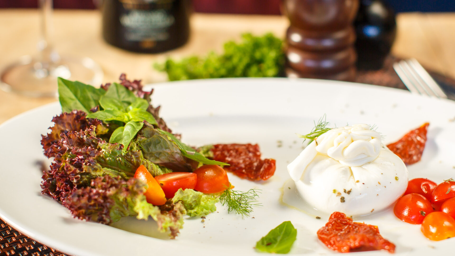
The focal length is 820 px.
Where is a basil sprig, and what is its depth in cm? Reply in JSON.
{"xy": [128, 120], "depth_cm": 43.5}
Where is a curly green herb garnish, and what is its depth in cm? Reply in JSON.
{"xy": [239, 201], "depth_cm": 42.8}
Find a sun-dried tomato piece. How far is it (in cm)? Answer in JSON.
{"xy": [351, 235], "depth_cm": 38.8}
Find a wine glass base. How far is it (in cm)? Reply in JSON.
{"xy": [48, 76], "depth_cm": 61.4}
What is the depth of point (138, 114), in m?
0.436
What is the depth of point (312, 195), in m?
0.430
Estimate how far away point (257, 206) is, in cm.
43.1
